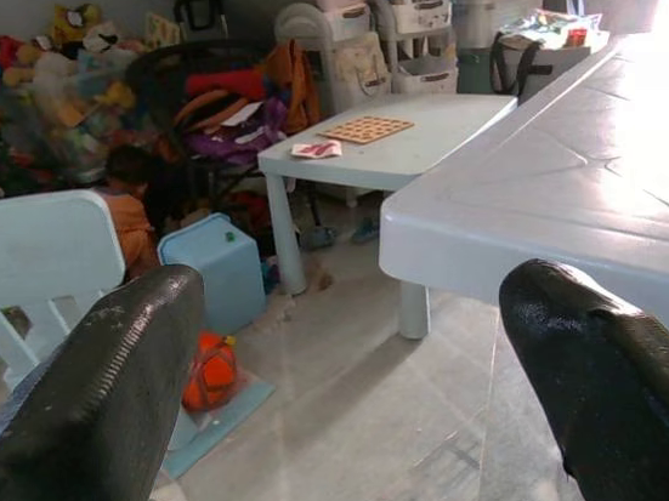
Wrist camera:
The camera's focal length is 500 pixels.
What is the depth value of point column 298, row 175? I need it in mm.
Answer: 1287 mm.
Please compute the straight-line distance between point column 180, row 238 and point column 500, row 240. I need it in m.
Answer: 1.163 m.
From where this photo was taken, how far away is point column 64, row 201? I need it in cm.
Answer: 74.9 cm.
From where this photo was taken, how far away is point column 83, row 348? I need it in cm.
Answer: 6.5 cm.
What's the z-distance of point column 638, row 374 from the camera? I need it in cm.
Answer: 6.4 cm.
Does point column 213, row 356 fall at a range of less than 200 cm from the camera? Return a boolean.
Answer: True
